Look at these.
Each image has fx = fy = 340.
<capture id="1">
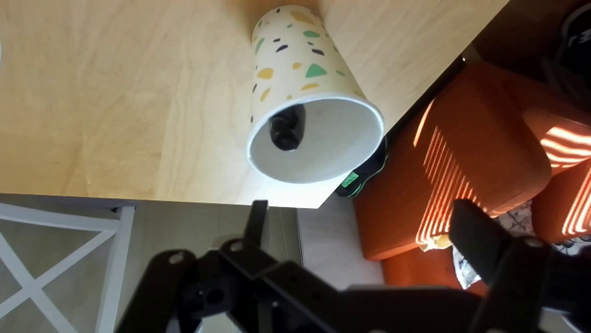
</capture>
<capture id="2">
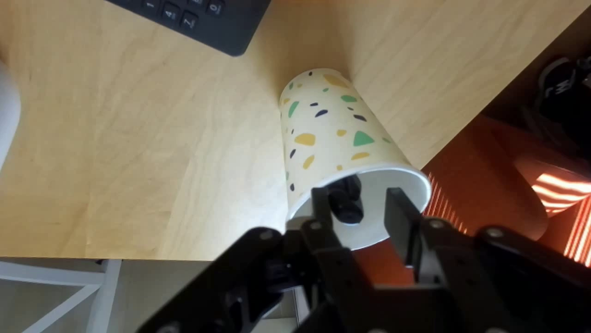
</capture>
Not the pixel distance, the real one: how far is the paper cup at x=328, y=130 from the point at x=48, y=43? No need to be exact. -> 168 mm
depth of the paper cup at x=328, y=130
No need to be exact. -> 194 mm
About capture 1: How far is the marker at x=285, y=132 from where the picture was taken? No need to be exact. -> 171 mm
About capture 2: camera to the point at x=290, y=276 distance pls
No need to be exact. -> 120 mm
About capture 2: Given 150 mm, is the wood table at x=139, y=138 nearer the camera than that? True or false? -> false
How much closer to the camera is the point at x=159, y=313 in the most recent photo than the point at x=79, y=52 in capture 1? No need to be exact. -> 162 mm
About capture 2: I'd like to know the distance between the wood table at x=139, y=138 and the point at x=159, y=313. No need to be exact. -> 203 mm
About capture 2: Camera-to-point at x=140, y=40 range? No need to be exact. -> 205 mm
